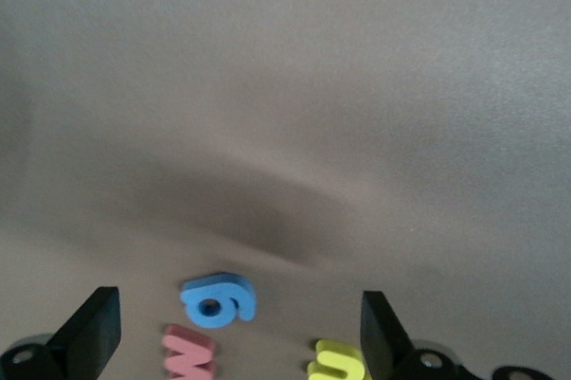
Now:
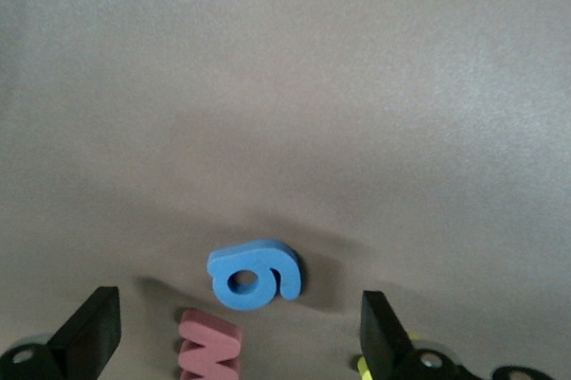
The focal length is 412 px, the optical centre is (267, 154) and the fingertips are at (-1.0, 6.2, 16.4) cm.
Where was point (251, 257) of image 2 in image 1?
[215, 289]
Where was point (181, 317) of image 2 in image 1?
[165, 330]
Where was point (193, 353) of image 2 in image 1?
[175, 358]
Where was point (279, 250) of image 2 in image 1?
[235, 284]
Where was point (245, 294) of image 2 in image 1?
[211, 316]
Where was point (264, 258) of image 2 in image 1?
[224, 290]
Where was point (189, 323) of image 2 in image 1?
[170, 336]
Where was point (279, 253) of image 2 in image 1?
[236, 286]
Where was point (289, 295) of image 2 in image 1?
[246, 318]
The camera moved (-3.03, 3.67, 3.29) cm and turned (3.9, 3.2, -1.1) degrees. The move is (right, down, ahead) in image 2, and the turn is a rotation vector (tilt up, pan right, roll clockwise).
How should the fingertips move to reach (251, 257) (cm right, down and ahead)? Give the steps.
Match in image 1: (215, 289)
Lens distortion: small
With the camera's turn undone = (215, 289) rotated by (-3.9, -3.2, 1.1) degrees = (187, 321)
Parallax in x = 187 - 251 = -64 px
Pixels from centre = 187 - 267 = -80 px
Depth = (focal length · move right - pixels from centre · move ahead) / parallax = (412 · (-3.03) - (-80) · 3.29) / (-64) = (-1248.36 - (-263.2)) / (-64) = -985.16 / (-64) = 15.4 cm
Right of the camera = (x - centre x) · depth / focal length = (251 - 267) · 15.4 / 412 = -0.6 cm
Down from the camera = (y - centre y) · depth / focal length = (257 - 154) · 15.4 / 412 = 3.9 cm
Offset = (right, down, depth) - fingertips = (-0.6, 3.9, 15.4) - (-1.0, 6.2, 16.4) = (0.4, -2.3, -1.0) cm
Is that point where the fingertips would close? no
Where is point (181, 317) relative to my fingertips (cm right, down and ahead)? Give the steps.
Match in image 1: (165, 330)
Lens distortion: small
With the camera's turn undone = (165, 330) rotated by (-3.9, -3.2, 1.1) degrees = (133, 365)
Parallax in x = 133 - 181 = -48 px
Pixels from centre = 133 - 267 = -134 px
Depth = (focal length · move right - pixels from centre · move ahead) / parallax = (412 · (-3.03) - (-134) · 3.29) / (-48) = (-1248.36 - (-440.86)) / (-48) = -807.5 / (-48) = 16.8 cm
Right of the camera = (x - centre x) · depth / focal length = (181 - 267) · 16.8 / 412 = -3.5 cm
Down from the camera = (y - centre y) · depth / focal length = (317 - 154) · 16.8 / 412 = 6.6 cm
Offset = (right, down, depth) - fingertips = (-3.5, 6.6, 16.8) - (-1.0, 6.2, 16.4) = (-2.5, 0.4, 0.4) cm
Is that point where the fingertips would close? maybe
